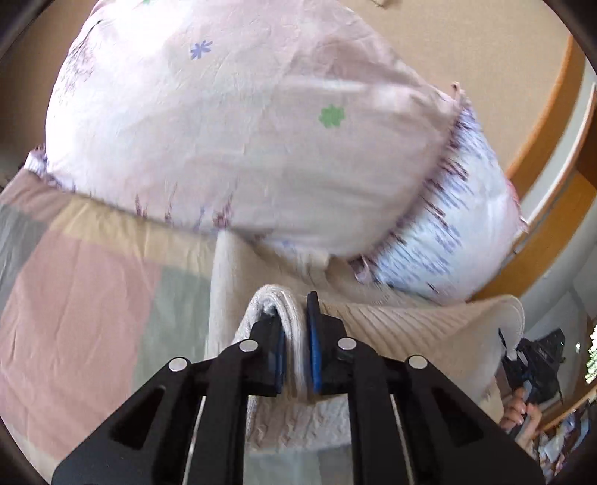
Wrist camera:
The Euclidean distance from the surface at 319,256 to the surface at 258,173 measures 14 cm.
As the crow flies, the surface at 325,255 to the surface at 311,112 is 19 cm.
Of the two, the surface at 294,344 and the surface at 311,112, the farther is the surface at 311,112.
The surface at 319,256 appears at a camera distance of 30 cm.
